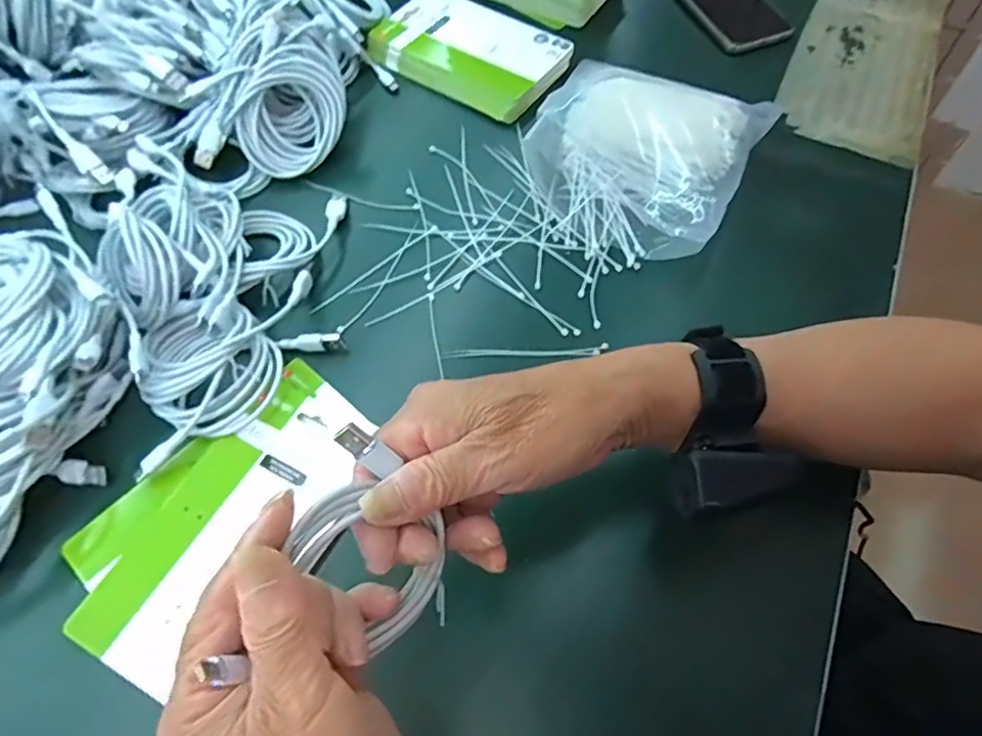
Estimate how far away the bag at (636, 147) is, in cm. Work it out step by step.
Edge pixels: (522, 139), (738, 188)
Actual size: about 18.9 cm
Size in pixels = sqrt((738 - 522)^2 + (188 - 139)^2) = 221 px
Focal length: about 590 px
Distance = focal length * actual size / size in pixels = 590 * 18.9 / 221 = 50.5 cm
